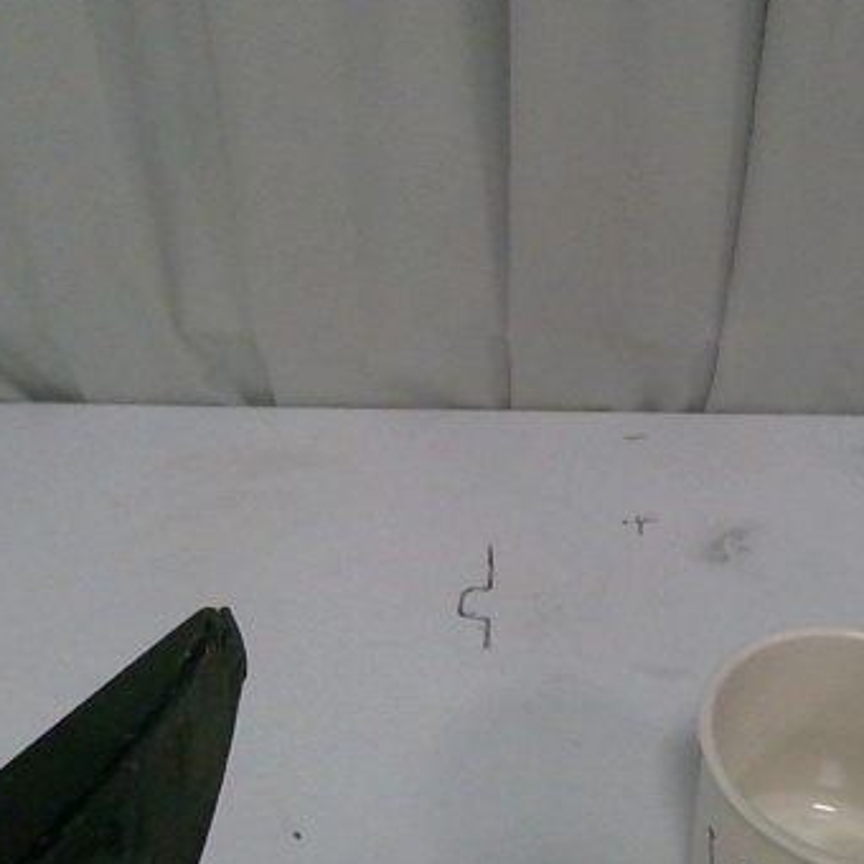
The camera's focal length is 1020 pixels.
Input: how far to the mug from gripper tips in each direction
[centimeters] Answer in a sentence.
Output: To touch the mug, the robot must shift its gripper 11 cm to the right, 24 cm down and 17 cm forward.
